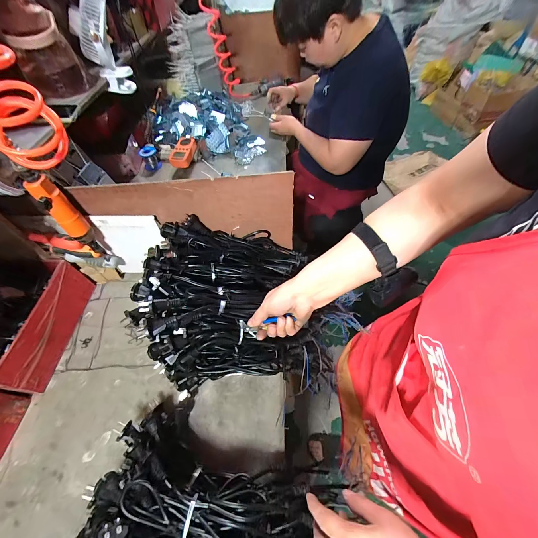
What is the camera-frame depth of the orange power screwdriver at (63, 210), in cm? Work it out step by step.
Edges: (44, 174), (91, 255)
Real size across the view ≈ 17.9 cm
Size in pixels = √((91 − 44)² + (255 − 174)²) = 94 px
Focal length ≈ 250 px
Distance = focal length × real size ÷ size in pixels = 250 × 17.9 ÷ 94 = 47.6 cm
